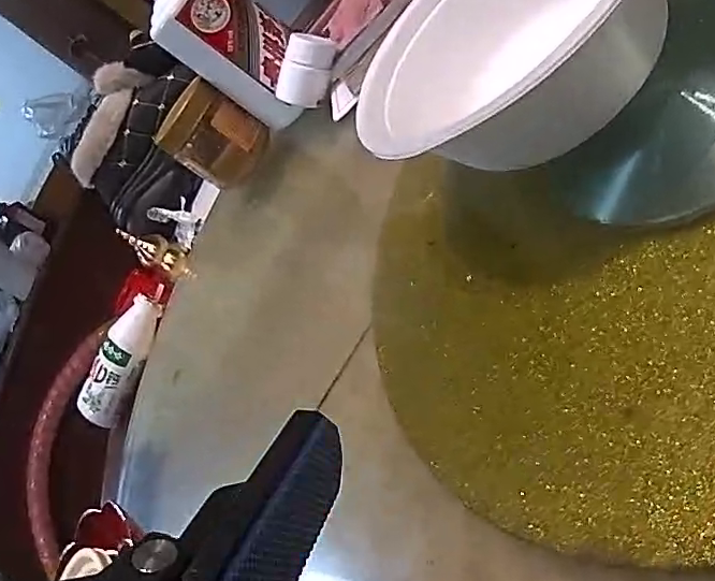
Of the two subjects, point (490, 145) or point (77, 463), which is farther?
point (77, 463)

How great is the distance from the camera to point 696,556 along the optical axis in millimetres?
145

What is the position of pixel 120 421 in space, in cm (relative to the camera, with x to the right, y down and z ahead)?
(-25.8, 13.7, 66.4)

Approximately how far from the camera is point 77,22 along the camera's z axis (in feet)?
5.13

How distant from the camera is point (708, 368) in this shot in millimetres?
165

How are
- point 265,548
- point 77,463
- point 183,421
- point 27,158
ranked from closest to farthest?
point 265,548
point 183,421
point 77,463
point 27,158

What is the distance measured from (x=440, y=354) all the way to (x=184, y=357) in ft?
1.18

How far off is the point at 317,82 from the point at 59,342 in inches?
41.75

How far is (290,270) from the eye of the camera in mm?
464

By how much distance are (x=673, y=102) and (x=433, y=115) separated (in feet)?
0.35

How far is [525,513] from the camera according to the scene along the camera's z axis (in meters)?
0.20

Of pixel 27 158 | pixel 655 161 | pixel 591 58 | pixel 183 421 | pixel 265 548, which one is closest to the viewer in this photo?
pixel 265 548

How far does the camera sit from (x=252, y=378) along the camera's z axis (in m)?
0.44

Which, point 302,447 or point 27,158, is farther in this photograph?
point 27,158

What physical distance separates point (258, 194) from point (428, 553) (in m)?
0.41

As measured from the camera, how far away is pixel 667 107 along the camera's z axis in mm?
213

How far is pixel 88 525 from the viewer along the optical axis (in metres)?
0.36

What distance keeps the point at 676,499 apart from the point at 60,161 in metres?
1.55

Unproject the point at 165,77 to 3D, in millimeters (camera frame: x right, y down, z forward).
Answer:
(-234, -236, 723)

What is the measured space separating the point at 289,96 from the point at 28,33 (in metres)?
1.53

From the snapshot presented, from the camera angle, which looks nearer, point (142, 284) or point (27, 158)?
point (142, 284)

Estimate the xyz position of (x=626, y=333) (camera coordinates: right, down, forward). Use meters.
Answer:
(0.083, 0.014, 0.194)

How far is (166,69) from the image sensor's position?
72.7 centimetres
